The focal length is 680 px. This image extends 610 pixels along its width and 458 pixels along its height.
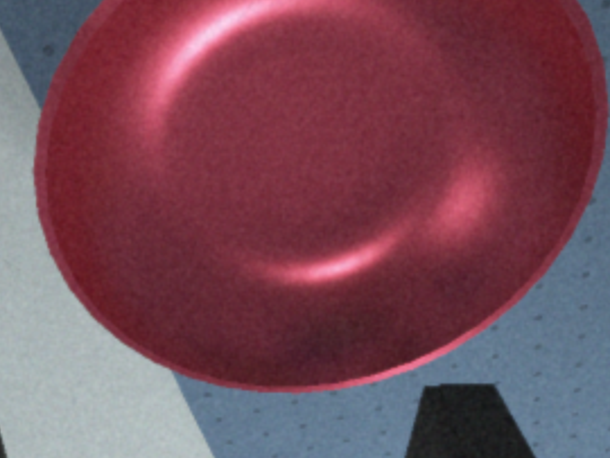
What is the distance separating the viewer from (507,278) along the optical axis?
0.703 feet

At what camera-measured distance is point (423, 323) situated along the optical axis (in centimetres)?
22.6

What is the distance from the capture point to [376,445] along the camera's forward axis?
0.983ft

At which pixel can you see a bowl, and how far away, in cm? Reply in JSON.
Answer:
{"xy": [321, 141], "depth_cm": 20.5}

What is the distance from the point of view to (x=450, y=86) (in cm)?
19.9

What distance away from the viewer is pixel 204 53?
18.3cm

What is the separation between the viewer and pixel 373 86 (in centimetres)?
19.8
